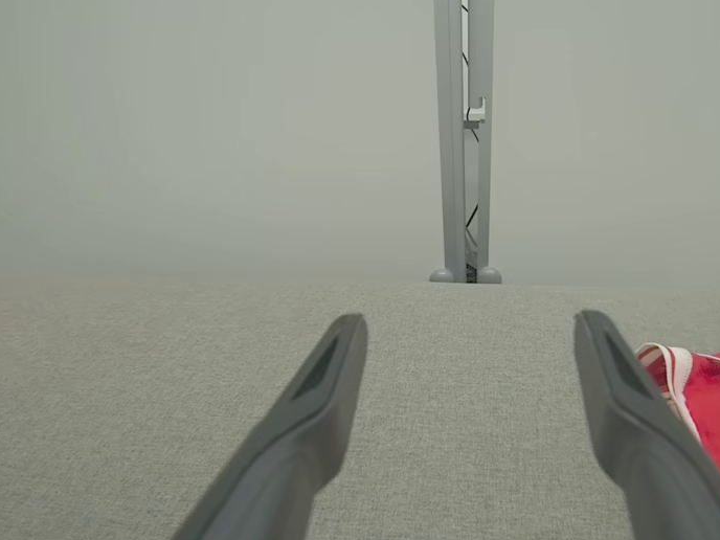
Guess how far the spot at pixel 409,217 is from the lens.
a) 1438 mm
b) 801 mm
b
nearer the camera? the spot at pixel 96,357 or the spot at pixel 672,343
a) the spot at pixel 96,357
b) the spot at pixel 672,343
b
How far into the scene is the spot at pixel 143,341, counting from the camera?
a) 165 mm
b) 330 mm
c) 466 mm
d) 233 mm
c
